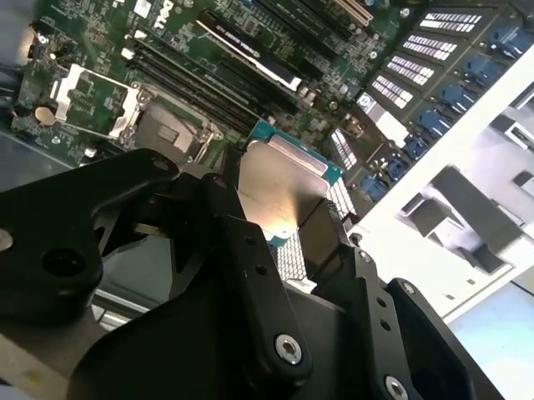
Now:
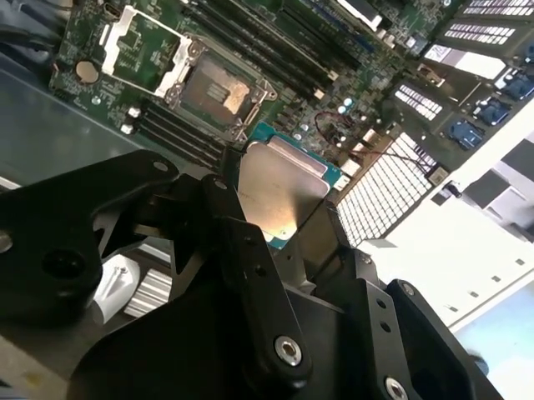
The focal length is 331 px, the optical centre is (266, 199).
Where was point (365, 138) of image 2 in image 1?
hidden
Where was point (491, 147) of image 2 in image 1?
[385, 206]
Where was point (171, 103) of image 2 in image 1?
[125, 143]
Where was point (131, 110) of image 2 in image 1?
[87, 151]
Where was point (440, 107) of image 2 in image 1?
[355, 160]
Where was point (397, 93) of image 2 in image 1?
[333, 135]
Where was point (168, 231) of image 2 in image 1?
on the gripper
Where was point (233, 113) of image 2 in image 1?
[183, 152]
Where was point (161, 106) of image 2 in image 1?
[117, 145]
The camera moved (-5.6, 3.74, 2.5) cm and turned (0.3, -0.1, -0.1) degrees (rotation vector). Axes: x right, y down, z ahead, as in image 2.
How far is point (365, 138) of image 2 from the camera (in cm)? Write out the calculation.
Same point in image 1: hidden, so can't triangulate
Estimated depth ≈ 33.5 cm
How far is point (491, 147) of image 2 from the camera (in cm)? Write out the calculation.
Same point in image 1: (385, 206)
Lens distortion: small
Without the rotation = (385, 206) rotated by (-0.3, 0.1, 0.1) degrees = (386, 208)
Disparity in x = 386 − 491 = -105 px
Pixels from centre = 386 − 266 = 120 px
Depth = (focal length × move right − pixels from centre × move ahead) ÷ disparity = (331 × (-5.6) − 120 × 2.5) ÷ (-105) = (-1853.6 − 300) ÷ (-105) = -2153.6 ÷ (-105) = 20.5 cm
